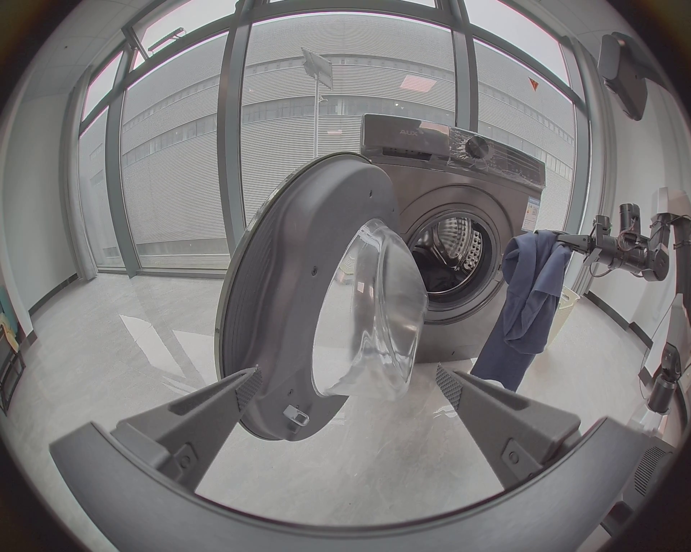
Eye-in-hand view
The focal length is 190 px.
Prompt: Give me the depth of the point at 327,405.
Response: Approximately 25.2 cm

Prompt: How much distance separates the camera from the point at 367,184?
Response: Approximately 19.9 cm

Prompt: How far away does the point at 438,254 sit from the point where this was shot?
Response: Approximately 75.5 cm

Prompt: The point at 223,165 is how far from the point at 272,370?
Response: Approximately 128.5 cm

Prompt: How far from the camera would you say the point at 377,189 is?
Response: Approximately 22.9 cm

